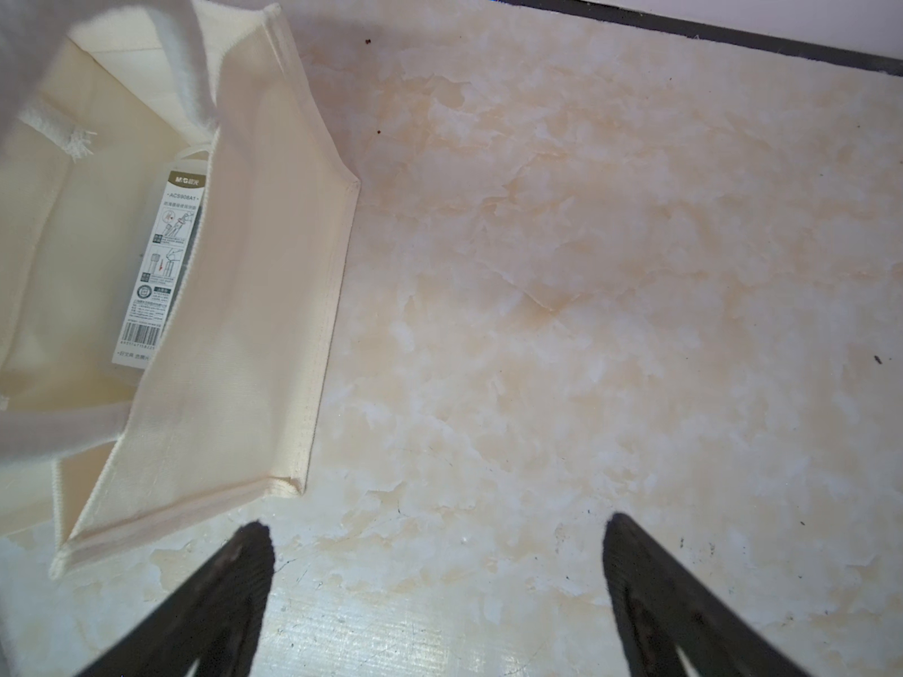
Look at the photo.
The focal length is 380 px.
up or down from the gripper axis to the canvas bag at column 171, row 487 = Down.
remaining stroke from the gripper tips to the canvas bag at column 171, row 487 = 5.9 cm.
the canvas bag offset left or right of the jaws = 12.1 cm left.
